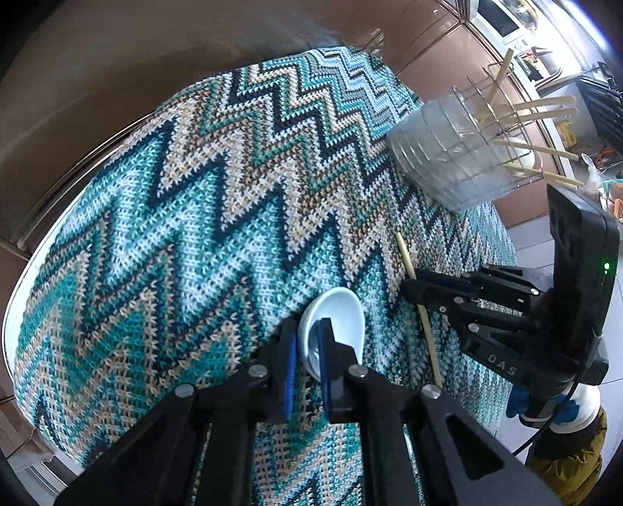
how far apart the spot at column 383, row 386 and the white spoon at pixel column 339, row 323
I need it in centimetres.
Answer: 6 centimeters
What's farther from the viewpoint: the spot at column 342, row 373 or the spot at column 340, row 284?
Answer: the spot at column 340, row 284
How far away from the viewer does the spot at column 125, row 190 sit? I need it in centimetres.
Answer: 9 centimeters
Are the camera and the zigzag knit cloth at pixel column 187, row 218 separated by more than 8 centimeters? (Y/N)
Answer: Y
